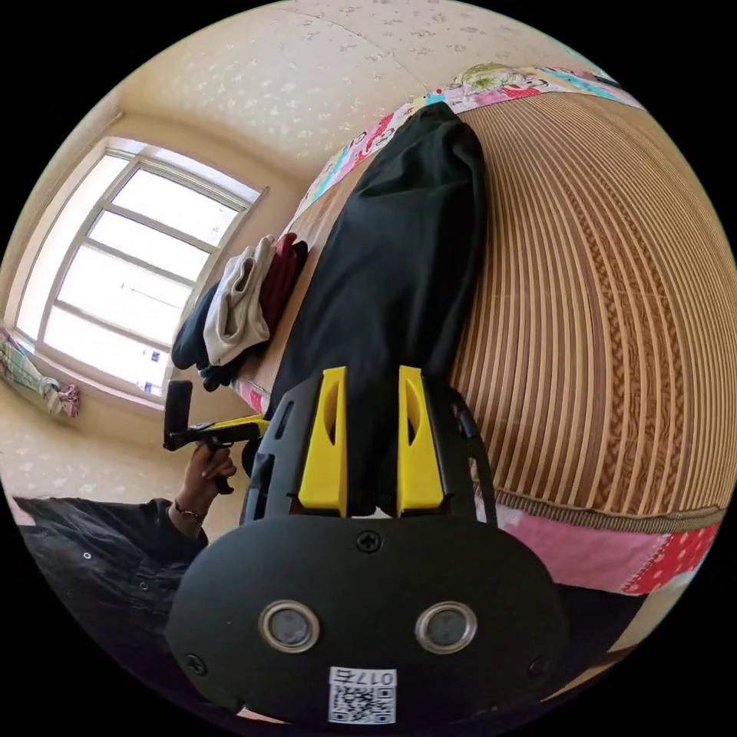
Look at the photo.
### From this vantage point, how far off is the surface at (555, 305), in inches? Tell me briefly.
The surface at (555, 305) sits 4.4 inches from the camera.

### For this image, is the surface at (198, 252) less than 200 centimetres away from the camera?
Yes.

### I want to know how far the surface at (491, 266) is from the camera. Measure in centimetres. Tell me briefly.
The range from the camera to the surface at (491, 266) is 15.7 centimetres.

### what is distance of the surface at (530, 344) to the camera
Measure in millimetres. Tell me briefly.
The surface at (530, 344) lies at roughly 120 millimetres from the camera.

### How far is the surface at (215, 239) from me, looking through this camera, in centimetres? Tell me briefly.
From where the picture was taken, the surface at (215, 239) is about 123.0 centimetres away.

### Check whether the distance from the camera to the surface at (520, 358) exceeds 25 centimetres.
No.

